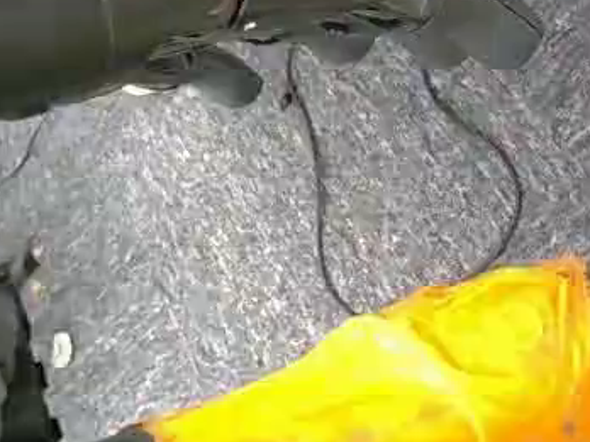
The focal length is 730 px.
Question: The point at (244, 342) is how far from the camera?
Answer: Approximately 85.4 centimetres.

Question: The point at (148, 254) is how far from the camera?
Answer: Approximately 98.2 centimetres.

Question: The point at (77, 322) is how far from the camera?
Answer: Approximately 104.7 centimetres.

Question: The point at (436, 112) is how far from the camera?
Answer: Approximately 75.9 centimetres.

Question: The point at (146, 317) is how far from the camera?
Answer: Approximately 96.3 centimetres.

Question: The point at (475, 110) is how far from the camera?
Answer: Approximately 73.3 centimetres.

